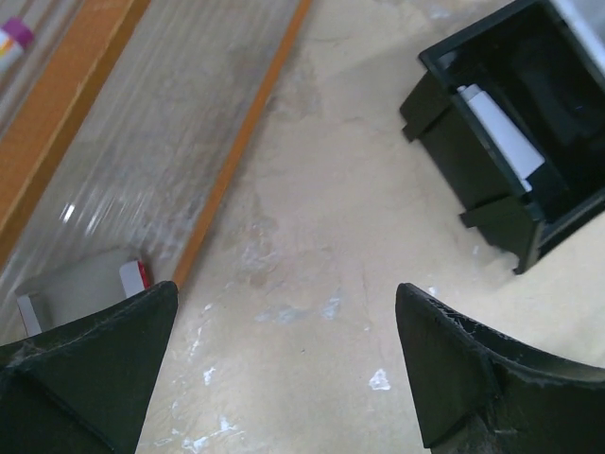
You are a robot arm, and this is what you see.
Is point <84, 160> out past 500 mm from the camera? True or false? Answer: False
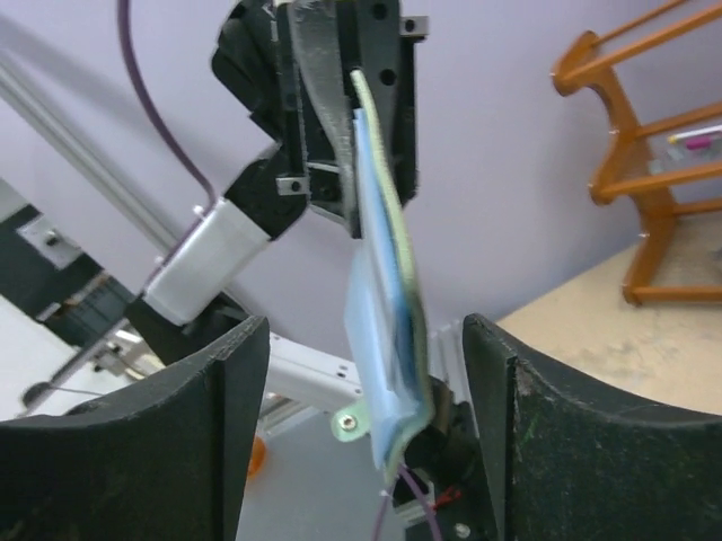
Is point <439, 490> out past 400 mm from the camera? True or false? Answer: True
